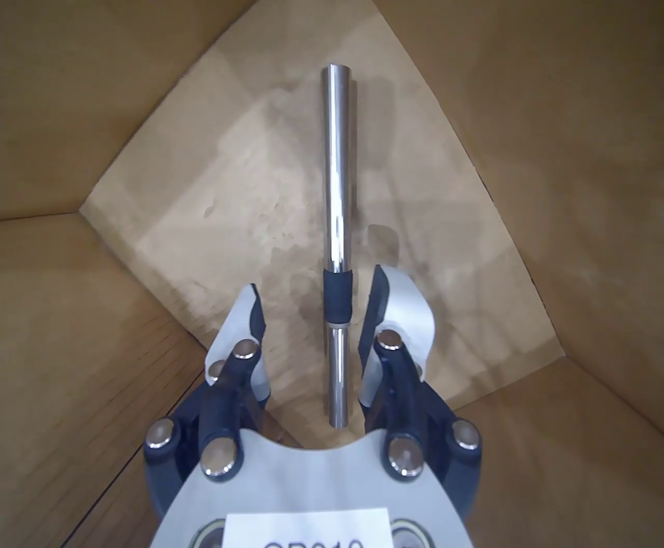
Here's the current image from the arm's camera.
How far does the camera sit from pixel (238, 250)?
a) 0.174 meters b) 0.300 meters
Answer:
a)
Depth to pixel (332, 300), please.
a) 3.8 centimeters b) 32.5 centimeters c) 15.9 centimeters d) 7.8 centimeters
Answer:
c)
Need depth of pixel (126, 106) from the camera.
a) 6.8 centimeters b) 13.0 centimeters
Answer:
b)
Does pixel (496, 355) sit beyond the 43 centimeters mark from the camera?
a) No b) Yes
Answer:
a)
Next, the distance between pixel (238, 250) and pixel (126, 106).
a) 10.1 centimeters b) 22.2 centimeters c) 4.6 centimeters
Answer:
a)
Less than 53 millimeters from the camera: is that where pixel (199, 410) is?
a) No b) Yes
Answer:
a)
